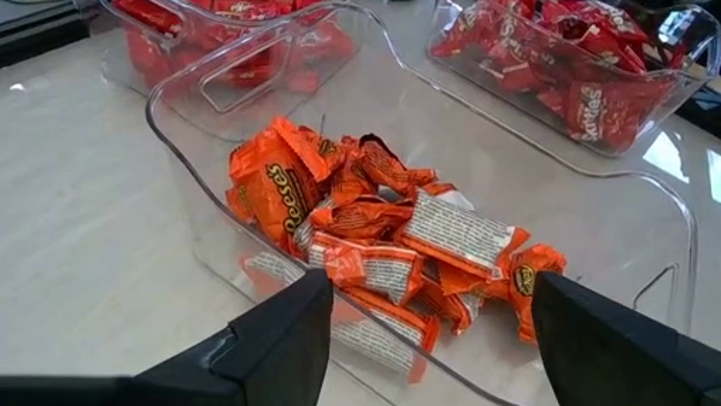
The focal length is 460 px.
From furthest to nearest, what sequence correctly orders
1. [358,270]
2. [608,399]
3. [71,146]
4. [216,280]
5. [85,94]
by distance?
1. [85,94]
2. [71,146]
3. [216,280]
4. [358,270]
5. [608,399]

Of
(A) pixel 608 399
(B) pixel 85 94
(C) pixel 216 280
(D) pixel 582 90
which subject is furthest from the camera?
(D) pixel 582 90

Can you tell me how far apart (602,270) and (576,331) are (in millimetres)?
306

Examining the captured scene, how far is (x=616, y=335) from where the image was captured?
0.070 m

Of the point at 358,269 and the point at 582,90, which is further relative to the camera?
the point at 582,90

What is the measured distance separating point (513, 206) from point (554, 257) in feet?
0.240

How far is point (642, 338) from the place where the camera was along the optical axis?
0.222ft

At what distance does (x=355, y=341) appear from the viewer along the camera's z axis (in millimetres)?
245

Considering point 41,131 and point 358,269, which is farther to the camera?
point 41,131

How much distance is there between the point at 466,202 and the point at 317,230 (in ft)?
0.332

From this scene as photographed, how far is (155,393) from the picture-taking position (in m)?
0.041

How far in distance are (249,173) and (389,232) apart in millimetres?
92

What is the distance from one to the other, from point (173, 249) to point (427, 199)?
0.516ft

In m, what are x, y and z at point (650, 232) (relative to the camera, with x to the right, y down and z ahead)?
(0.252, 0.025, 0.387)

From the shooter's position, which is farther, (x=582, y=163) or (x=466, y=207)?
(x=582, y=163)

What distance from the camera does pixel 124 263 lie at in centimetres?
27.1

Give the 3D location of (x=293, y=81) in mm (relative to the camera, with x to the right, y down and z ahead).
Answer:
(-51, -92, 355)

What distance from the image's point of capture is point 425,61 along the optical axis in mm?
475

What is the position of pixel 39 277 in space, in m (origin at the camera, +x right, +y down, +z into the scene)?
(-0.176, 0.041, 0.255)

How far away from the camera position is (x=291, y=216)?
282 mm

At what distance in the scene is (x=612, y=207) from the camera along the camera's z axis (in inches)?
15.59

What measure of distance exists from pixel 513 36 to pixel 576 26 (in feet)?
0.197

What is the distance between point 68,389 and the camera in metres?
0.036
